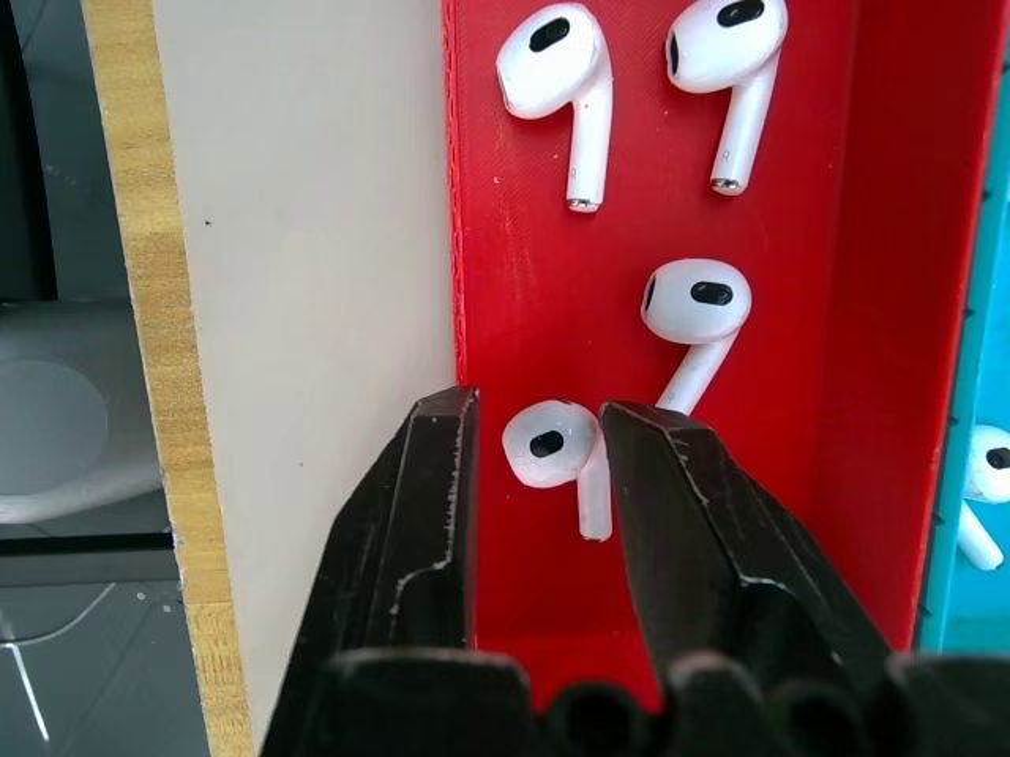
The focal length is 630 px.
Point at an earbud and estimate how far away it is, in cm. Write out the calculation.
Location: (723, 43)
Edge pixels: (669, 77), (769, 101)
Apparent size = sqrt((769 - 669)^2 + (101 - 77)^2) = 103 px
True size: about 1.7 cm
Depth = focal length * true size / apparent size = 630 * 1.7 / 103 = 10.4 cm
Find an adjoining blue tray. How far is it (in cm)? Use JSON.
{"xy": [966, 600], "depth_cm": 13.1}
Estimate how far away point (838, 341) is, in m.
0.11
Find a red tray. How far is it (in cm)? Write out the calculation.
Location: (849, 229)
Edge pixels: (458, 352), (955, 352)
Apparent size = 955 - 458 = 497 px
True size: about 7.8 cm
Depth = focal length * true size / apparent size = 630 * 7.8 / 497 = 9.9 cm
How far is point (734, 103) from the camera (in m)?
0.10
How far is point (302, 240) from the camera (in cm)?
11.3
